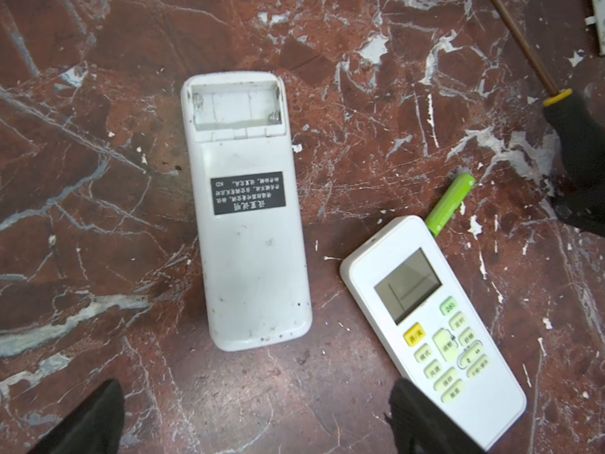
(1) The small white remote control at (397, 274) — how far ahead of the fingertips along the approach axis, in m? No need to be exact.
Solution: The small white remote control at (397, 274): 0.08 m.
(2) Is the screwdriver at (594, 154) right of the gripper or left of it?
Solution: Should be right.
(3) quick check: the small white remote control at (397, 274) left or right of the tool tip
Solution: I'd say right.
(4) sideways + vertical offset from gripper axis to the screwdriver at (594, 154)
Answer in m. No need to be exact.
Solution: You'd move 0.21 m right and 0.04 m up.
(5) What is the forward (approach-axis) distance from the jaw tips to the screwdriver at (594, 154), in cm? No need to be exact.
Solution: 12 cm forward.
